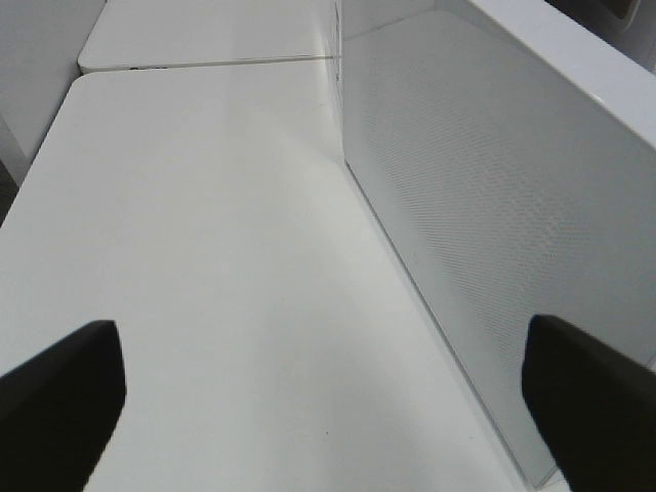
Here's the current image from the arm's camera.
I want to know how far the bare bench at pixel (x=205, y=226) is from the camera.
Answer:
The distance from the camera to the bare bench at pixel (x=205, y=226) is 0.485 m.
What's the length of the vector from point (x=28, y=136) to the bare bench at pixel (x=205, y=226)?
Answer:
The real-world distance between point (x=28, y=136) and the bare bench at pixel (x=205, y=226) is approximately 0.247 m.
How far into the scene is point (x=289, y=458), counting from the camera?
Answer:
The camera sees point (x=289, y=458) at a depth of 0.342 m.
How much distance lies between point (x=141, y=318) and point (x=595, y=253), point to point?
Answer:
The actual distance between point (x=141, y=318) and point (x=595, y=253) is close to 0.340 m.
